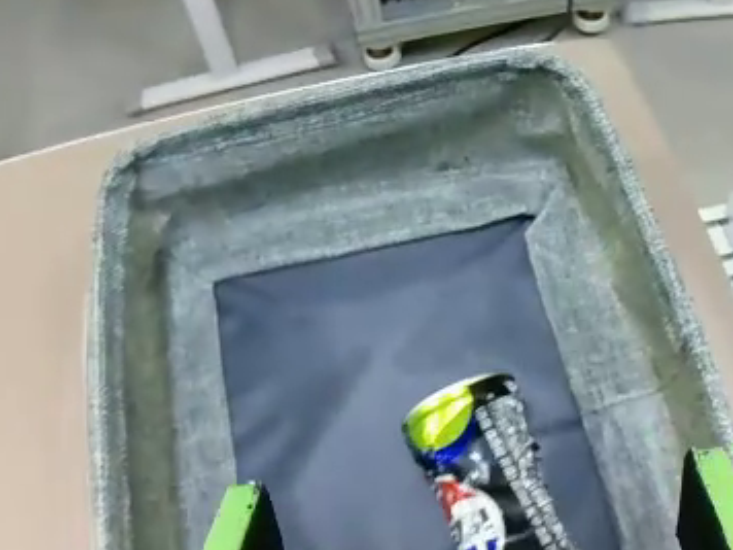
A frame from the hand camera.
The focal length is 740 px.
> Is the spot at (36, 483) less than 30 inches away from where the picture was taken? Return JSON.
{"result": true}
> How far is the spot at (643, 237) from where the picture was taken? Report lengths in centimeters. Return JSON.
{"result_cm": 27.2}
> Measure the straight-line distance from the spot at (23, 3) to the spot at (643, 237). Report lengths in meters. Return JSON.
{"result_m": 2.269}
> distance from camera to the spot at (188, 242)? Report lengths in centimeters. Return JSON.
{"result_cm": 35.2}
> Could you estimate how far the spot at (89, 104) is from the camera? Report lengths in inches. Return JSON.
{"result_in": 68.7}
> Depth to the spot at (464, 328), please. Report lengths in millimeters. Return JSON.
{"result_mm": 337}
